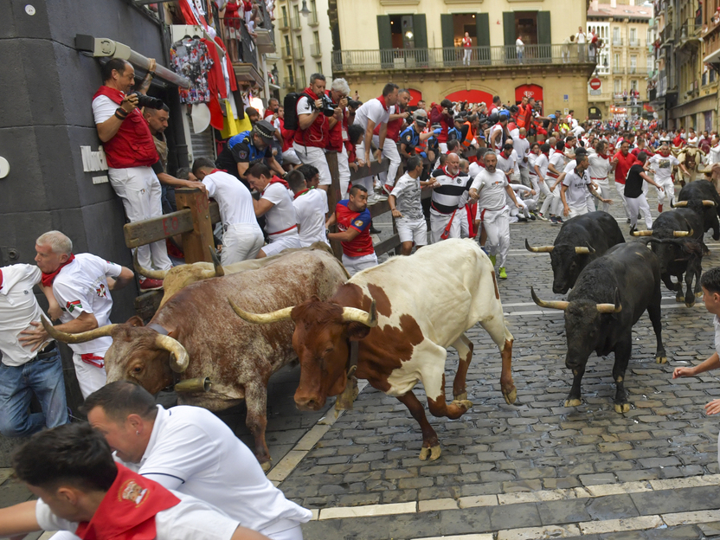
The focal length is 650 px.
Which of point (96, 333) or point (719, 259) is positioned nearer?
point (96, 333)

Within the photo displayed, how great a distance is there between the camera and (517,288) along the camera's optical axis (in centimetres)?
1133

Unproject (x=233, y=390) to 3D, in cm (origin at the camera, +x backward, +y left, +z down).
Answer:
(-582, 113, 108)

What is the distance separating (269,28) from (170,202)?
2363cm

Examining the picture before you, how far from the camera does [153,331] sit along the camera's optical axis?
5.11m

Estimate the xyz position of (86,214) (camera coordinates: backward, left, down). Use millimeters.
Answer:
(-6405, 2680, -546)

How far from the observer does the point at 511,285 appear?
11587 mm

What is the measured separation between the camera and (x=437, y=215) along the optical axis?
11.6 metres

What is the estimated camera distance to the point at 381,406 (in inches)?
278

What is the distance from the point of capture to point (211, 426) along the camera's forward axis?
9.53 feet

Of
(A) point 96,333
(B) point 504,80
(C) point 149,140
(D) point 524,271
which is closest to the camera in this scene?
(A) point 96,333

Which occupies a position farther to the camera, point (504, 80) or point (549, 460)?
point (504, 80)

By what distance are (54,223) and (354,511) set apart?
386cm

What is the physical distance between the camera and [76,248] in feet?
20.7

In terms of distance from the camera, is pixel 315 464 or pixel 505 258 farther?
pixel 505 258

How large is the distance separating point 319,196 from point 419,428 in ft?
11.4

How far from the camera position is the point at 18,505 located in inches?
106

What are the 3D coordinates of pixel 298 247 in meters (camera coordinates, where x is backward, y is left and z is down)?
(-8.29, 0.78, -0.29)

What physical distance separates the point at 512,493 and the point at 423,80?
1630 inches

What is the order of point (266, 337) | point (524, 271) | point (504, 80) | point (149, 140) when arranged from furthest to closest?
1. point (504, 80)
2. point (524, 271)
3. point (149, 140)
4. point (266, 337)

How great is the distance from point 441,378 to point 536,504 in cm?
127

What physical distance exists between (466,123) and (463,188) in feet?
27.5

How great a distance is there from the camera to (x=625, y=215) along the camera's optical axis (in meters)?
18.7
